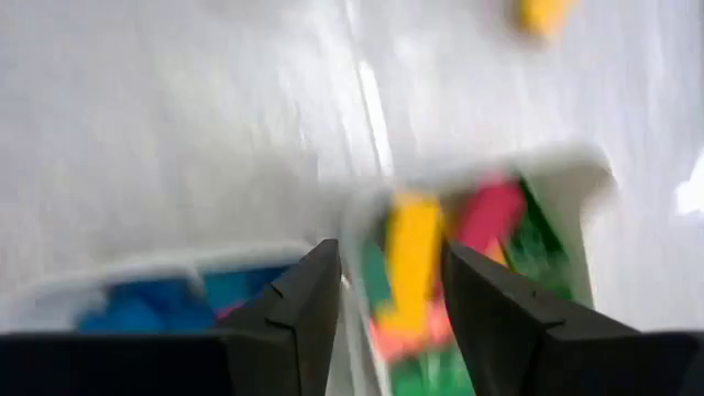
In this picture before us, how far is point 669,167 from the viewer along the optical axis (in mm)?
278

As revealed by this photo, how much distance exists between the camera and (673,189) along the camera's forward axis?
11.01 inches

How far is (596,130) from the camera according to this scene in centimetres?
26.5

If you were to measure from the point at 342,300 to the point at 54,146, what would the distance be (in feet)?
0.628

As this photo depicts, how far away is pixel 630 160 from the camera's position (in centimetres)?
27.1

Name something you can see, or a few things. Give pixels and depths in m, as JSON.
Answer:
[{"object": "white tray", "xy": [571, 176], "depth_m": 0.195}]

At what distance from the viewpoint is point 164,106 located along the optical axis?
0.705ft

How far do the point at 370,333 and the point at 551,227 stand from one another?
0.132 meters

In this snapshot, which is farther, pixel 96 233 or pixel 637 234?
pixel 637 234

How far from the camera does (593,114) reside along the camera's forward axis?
0.864ft

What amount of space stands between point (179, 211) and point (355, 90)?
0.442 feet

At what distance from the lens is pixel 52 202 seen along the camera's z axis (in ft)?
0.683

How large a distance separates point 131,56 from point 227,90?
57 millimetres

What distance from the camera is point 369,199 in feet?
0.782

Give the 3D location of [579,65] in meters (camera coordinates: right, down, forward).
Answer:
(0.165, -0.097, 0.259)

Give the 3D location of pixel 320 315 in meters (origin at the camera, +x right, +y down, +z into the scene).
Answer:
(-0.007, 0.026, 0.080)

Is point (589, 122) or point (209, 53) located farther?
point (589, 122)

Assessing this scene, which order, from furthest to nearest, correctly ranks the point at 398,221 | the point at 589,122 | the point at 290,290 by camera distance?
the point at 589,122
the point at 398,221
the point at 290,290
